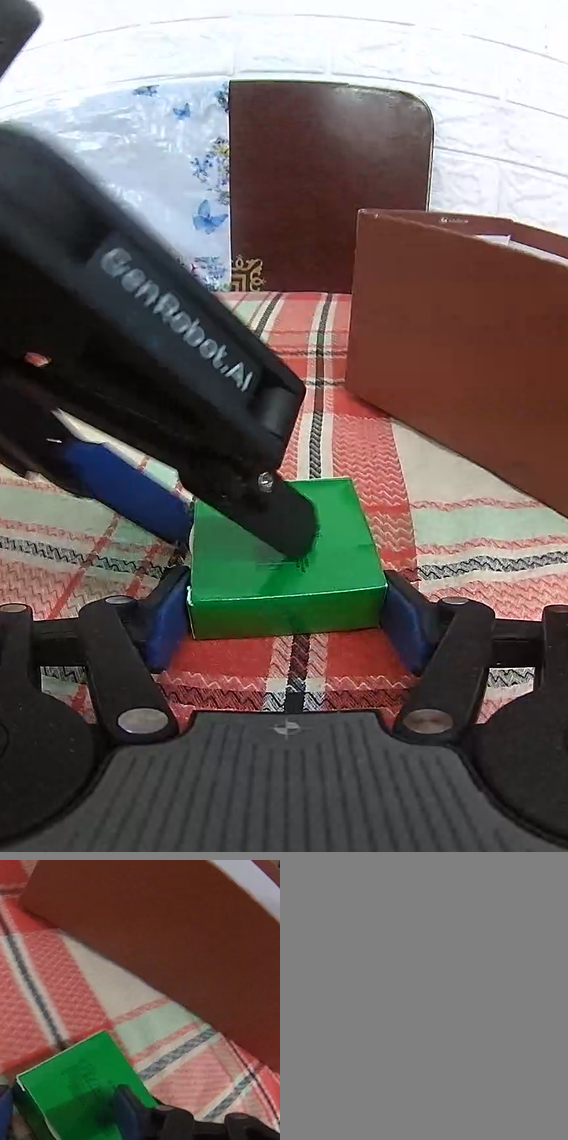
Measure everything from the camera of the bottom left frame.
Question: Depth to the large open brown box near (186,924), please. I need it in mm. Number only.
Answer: 212

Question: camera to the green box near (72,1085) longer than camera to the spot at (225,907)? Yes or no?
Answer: No.

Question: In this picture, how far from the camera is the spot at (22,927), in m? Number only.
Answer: 0.219

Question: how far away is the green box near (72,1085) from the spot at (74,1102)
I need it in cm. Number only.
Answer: 0.8

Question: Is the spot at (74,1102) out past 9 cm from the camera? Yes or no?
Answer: Yes.

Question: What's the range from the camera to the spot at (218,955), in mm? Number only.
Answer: 226

